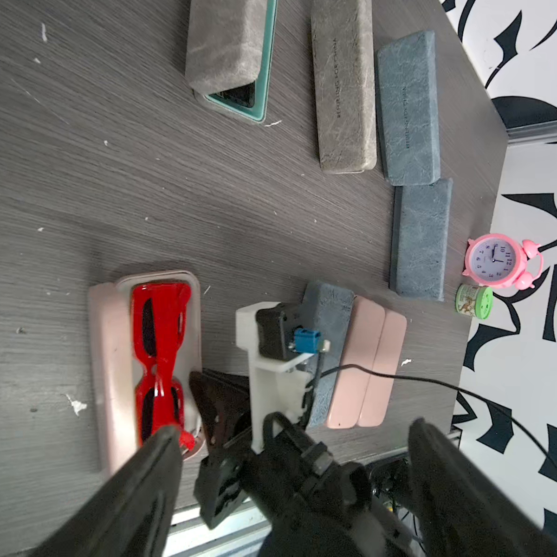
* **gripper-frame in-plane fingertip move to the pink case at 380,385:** 135 millimeters to the right and 257 millimeters down
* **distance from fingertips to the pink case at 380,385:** 397 millimeters
